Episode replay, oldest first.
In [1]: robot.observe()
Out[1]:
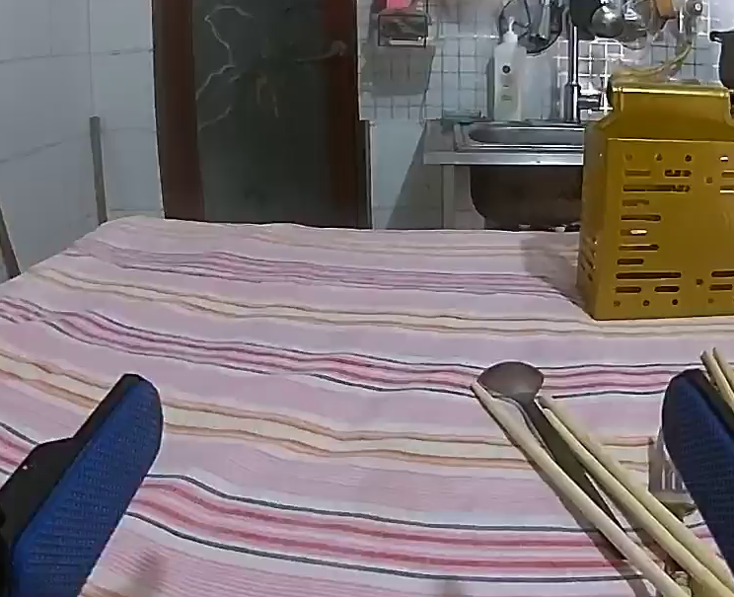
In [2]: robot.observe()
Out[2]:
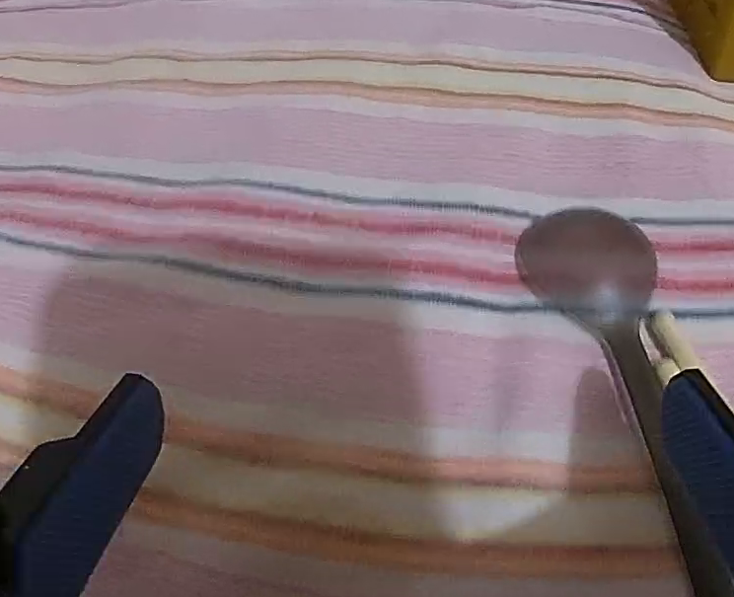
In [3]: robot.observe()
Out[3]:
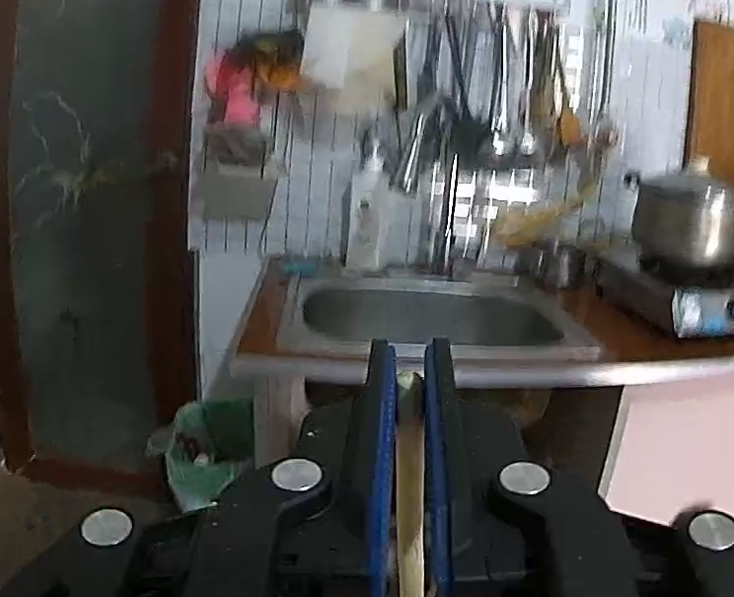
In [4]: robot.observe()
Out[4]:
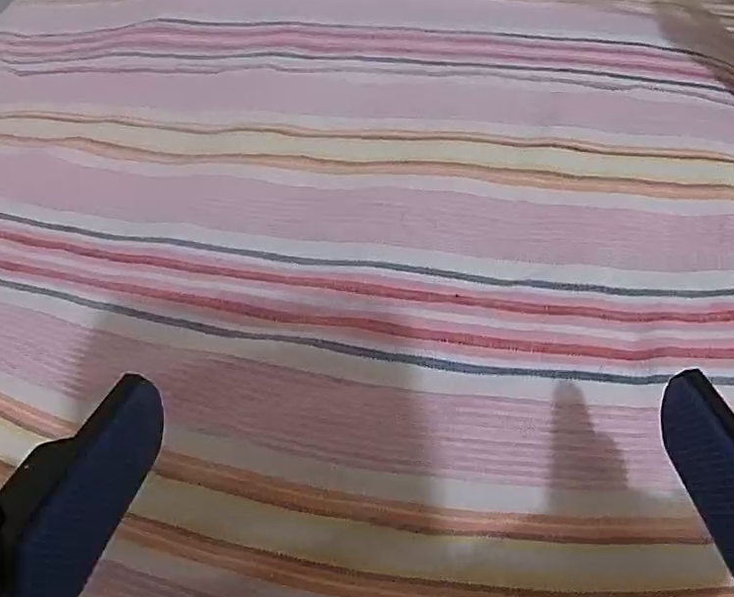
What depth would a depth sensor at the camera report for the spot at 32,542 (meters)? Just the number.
0.068
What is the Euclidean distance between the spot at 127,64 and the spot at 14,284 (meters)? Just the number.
0.143
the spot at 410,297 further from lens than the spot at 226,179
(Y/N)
N
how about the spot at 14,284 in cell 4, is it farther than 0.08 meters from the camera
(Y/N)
Y
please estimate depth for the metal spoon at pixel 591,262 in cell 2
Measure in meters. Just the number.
0.153
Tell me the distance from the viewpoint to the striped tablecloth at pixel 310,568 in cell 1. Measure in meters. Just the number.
0.217
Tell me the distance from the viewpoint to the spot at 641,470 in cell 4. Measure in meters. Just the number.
0.138
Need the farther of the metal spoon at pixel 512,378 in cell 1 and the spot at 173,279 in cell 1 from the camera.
spot at 173,279 in cell 1
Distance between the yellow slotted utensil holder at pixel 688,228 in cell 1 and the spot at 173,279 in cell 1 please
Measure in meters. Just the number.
0.402
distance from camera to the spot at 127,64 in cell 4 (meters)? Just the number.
0.279
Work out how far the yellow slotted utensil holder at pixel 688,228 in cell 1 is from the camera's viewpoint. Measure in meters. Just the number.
0.384
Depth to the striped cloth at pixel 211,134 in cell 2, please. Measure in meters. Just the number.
0.188
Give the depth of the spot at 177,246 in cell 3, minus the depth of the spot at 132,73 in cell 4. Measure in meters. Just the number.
1.137
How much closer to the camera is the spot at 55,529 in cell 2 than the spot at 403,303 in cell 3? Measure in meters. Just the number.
1.096
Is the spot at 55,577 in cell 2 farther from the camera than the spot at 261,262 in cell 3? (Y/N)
N
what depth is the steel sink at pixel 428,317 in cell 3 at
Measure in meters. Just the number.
1.093
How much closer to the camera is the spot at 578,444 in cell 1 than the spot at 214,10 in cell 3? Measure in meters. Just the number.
0.959
